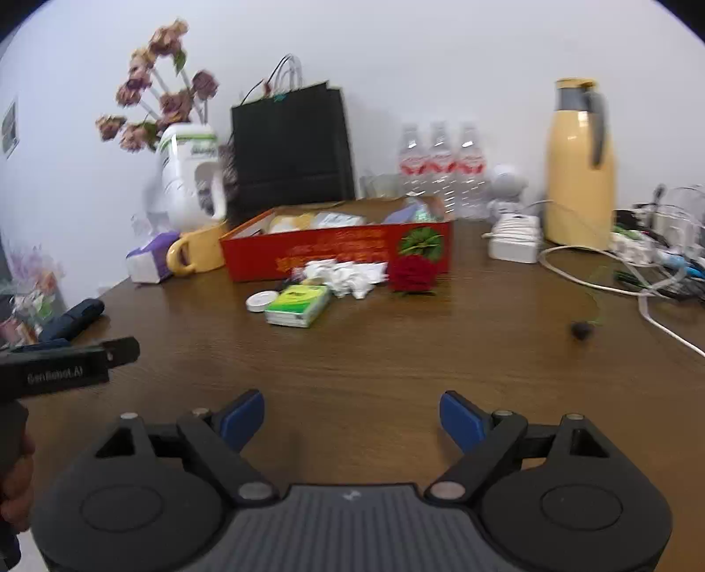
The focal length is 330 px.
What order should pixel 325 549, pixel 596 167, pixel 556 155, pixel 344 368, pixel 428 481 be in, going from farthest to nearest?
pixel 556 155 → pixel 596 167 → pixel 344 368 → pixel 428 481 → pixel 325 549

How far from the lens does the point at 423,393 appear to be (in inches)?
9.19

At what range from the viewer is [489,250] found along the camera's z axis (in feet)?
1.60

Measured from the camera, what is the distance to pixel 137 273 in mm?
541

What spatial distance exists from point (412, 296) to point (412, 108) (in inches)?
19.65

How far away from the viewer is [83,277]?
118.2 centimetres

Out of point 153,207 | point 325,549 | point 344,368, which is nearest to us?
point 325,549

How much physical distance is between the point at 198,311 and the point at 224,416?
1.143ft

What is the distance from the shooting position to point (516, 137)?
57.8cm

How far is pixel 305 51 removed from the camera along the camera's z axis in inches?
22.81

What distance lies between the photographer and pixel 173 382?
0.894ft

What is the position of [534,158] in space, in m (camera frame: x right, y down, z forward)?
(0.405, -0.356, 0.591)

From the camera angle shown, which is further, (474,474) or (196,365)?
(196,365)

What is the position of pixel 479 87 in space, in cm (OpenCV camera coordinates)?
(27.2, -49.8, 54.3)

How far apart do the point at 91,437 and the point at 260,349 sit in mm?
190

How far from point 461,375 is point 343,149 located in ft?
1.84

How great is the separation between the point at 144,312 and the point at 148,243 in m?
0.19

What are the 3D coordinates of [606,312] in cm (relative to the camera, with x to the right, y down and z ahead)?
(28.6, -0.5, 29.1)

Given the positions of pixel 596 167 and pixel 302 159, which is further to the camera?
pixel 302 159

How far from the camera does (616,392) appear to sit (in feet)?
0.63

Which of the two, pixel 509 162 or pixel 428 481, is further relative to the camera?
pixel 509 162

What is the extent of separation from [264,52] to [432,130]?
0.47m

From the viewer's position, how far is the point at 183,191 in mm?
481
